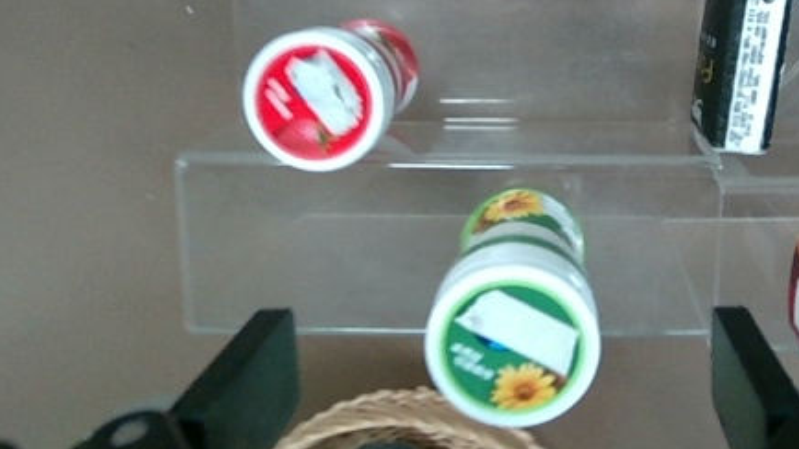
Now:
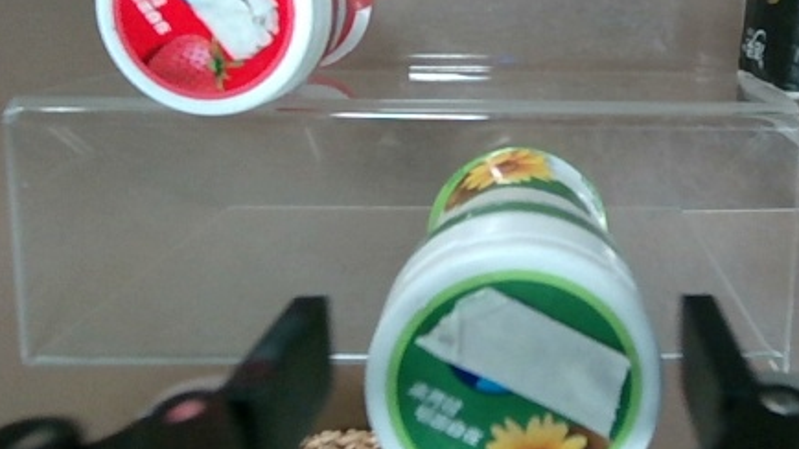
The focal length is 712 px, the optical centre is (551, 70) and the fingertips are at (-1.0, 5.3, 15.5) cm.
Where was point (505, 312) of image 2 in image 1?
[506, 304]
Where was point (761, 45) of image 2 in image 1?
[700, 110]
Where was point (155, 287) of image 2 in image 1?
[271, 280]
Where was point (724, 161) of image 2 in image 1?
[666, 196]
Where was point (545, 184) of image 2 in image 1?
[538, 219]
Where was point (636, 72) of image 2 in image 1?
[613, 122]
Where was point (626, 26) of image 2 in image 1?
[607, 88]
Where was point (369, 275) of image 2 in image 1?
[424, 265]
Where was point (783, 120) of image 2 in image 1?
[707, 170]
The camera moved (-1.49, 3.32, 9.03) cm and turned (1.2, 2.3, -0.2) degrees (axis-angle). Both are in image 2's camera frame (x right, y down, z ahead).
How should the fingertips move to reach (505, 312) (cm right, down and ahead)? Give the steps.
In image 1: (506, 304)
Lens distortion: small
Without the rotation = (506, 304) rotated by (-1.2, -2.3, 0.2) degrees = (476, 321)
Parallax in x = 476 - 505 = -29 px
Pixels from centre = 476 - 551 = -75 px
Depth = (focal length * move right - pixels from centre * move ahead) / parallax = (712 * (-1.49) - (-75) * 9.03) / (-29) = (-1060.88 - (-677.25)) / (-29) = -383.63 / (-29) = 13.2 cm
Right of the camera = (x - centre x) * depth / focal length = (505 - 551) * 13.2 / 712 = -0.9 cm
Down from the camera = (y - centre y) * depth / focal length = (312 - 70) * 13.2 / 712 = 4.5 cm
From the fingertips = (right, down, depth) - fingertips = (-0.9, 4.5, 13.2) - (-1.0, 5.3, 15.5) = (0.1, -0.8, -2.3) cm
Would the fingertips close on that exact spot? maybe
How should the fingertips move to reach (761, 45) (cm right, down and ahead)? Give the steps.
In image 1: (700, 110)
Lens distortion: small
Without the rotation = (700, 110) rotated by (-1.2, -2.3, 0.2) degrees = (670, 125)
Parallax in x = 670 - 761 = -91 px
Pixels from centre = 670 - 551 = 119 px
Depth = (focal length * move right - pixels from centre * move ahead) / parallax = (712 * (-1.49) - 119 * 9.03) / (-91) = (-1060.88 - 1074.57) / (-91) = -2135.45 / (-91) = 23.5 cm
Right of the camera = (x - centre x) * depth / focal length = (761 - 551) * 23.5 / 712 = 6.9 cm
Down from the camera = (y - centre y) * depth / focal length = (45 - 70) * 23.5 / 712 = -0.8 cm
From the fingertips = (right, down, depth) - fingertips = (6.9, -0.8, 23.5) - (-1.0, 5.3, 15.5) = (7.9, -6.1, 8.0) cm
Would the fingertips close on that exact spot? no
